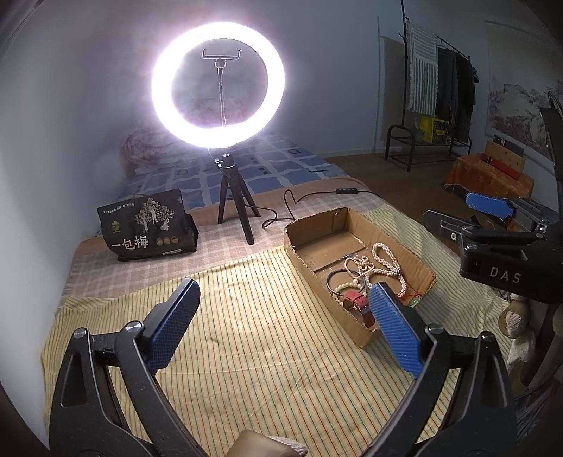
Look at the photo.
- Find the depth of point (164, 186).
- The depth is 0.830m.
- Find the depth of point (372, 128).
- The depth is 1.944m.
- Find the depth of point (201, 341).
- The depth is 0.285m.
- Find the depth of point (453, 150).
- The depth is 2.306m.
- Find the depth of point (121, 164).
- The depth is 0.893m.
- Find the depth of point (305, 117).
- The depth is 1.682m.
